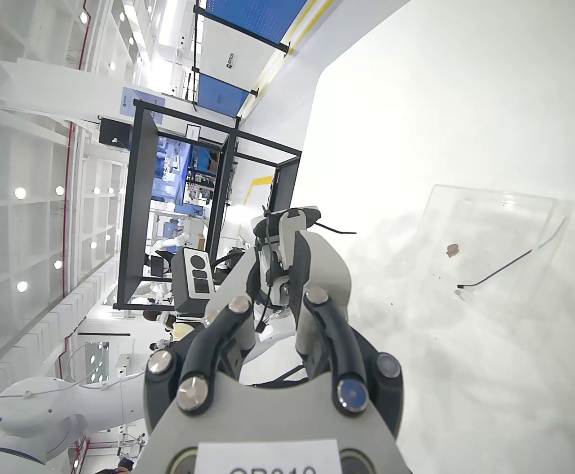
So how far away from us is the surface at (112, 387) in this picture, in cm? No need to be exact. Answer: The camera is 40 centimetres from the surface at (112, 387).
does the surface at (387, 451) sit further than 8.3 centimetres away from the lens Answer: No
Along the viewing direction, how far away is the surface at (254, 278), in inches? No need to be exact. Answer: The camera is 4 inches from the surface at (254, 278).
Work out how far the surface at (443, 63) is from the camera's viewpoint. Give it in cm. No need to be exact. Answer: 26 centimetres, roughly.
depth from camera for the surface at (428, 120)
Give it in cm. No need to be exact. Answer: About 27 centimetres from the camera.
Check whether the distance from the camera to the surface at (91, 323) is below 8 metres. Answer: Yes
